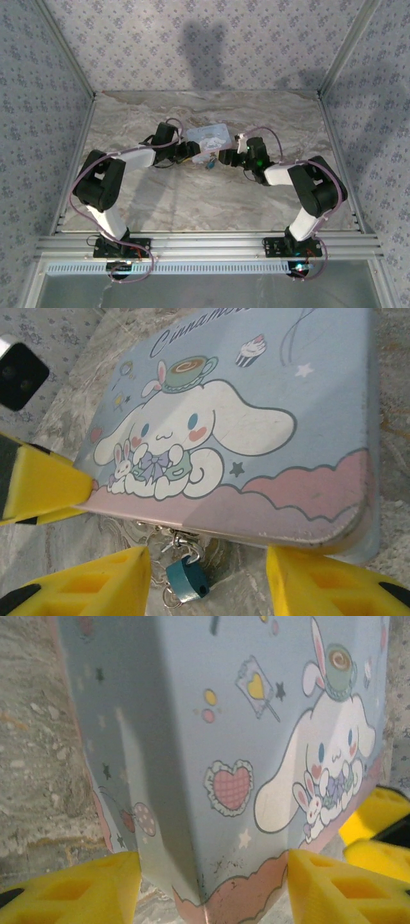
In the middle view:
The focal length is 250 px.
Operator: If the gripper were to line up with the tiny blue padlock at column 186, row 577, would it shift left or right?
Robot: Confirmed: left.
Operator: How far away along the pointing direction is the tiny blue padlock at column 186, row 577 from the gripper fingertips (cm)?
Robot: 3.3 cm forward.
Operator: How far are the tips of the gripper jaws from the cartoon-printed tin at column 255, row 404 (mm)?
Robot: approx 60 mm
